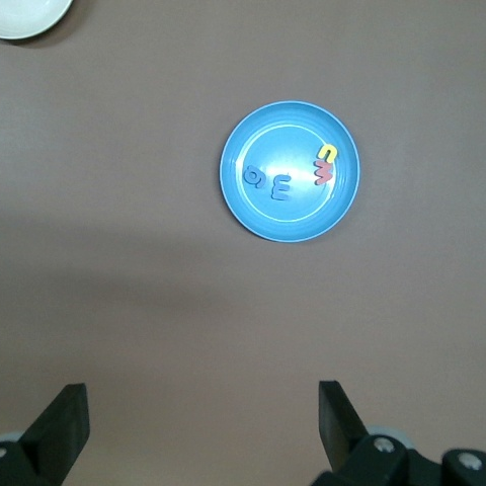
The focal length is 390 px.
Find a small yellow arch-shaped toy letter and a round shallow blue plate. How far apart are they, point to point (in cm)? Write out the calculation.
Small yellow arch-shaped toy letter: pixel (327, 149), depth ≈ 55.8 cm
Round shallow blue plate: pixel (290, 172), depth ≈ 56.6 cm
Offset in the image plane ≈ 6.1 cm
Depth offset = 56.6 - 55.8 = 0.8 cm
Total distance = sqrt(offset in the image plane^2 + depth offset^2) = sqrt(6.1^2 + 0.8^2) = 6.2 cm
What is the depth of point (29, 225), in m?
0.589
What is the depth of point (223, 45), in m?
0.555
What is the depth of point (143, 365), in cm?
60.8
